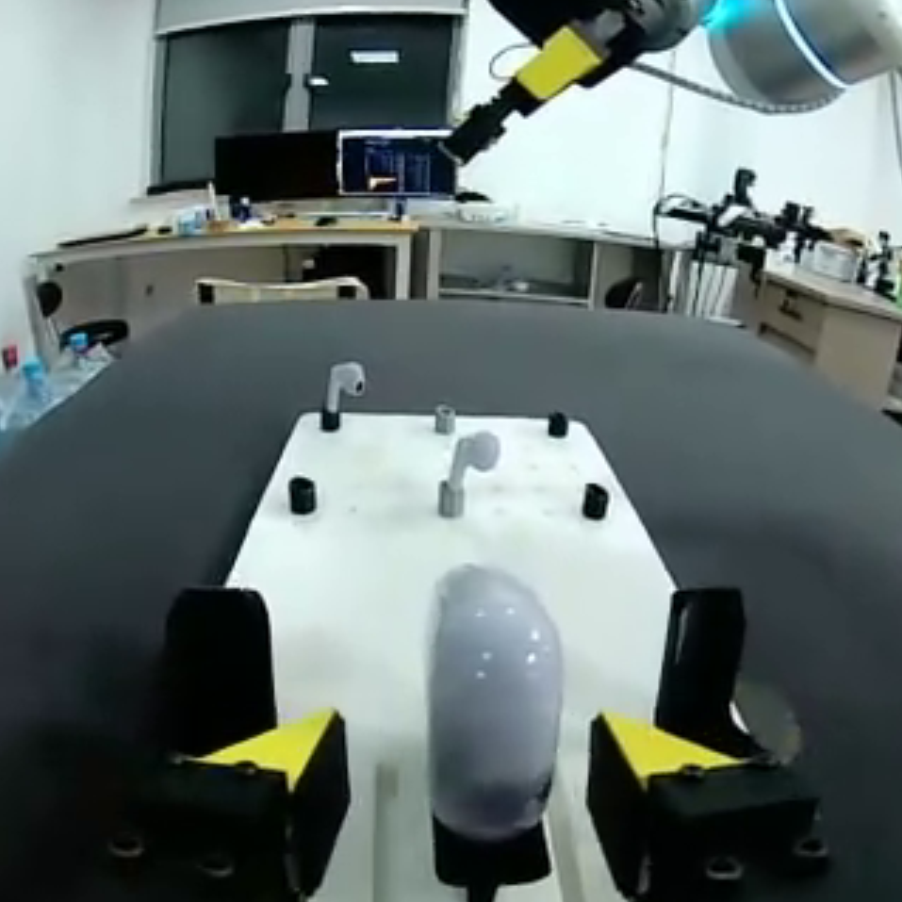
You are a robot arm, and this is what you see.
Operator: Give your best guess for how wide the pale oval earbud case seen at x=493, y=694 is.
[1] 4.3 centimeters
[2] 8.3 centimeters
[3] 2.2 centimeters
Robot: 3
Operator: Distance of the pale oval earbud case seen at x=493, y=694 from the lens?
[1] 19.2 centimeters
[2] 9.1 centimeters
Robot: 2
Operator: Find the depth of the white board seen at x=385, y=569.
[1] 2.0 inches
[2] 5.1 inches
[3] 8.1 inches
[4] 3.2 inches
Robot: 3
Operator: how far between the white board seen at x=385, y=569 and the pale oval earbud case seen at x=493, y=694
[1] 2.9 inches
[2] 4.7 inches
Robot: 2
